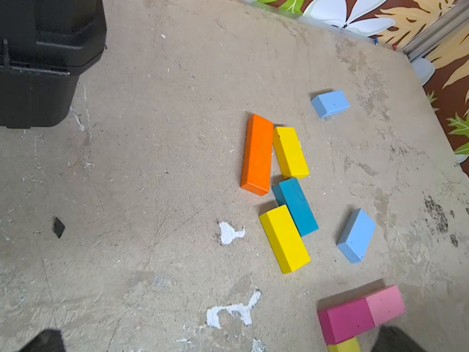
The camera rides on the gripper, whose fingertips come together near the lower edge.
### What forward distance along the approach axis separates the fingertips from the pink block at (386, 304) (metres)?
Around 0.194 metres to go.

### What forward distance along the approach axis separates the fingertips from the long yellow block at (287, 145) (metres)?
Around 0.293 metres to go.

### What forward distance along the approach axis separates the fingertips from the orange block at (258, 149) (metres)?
Around 0.268 metres to go.

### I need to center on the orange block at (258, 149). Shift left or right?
The orange block at (258, 149)? right.

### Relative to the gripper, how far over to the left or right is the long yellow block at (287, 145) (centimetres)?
7.5 centimetres right or so.

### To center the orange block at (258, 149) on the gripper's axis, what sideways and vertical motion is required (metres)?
Go 0.037 metres right and 0.062 metres down.

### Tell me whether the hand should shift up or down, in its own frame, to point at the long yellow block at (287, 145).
It's down.

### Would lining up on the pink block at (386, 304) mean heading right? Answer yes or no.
yes

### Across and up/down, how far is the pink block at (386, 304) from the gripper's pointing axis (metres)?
Go 0.181 metres right and 0.206 metres down.

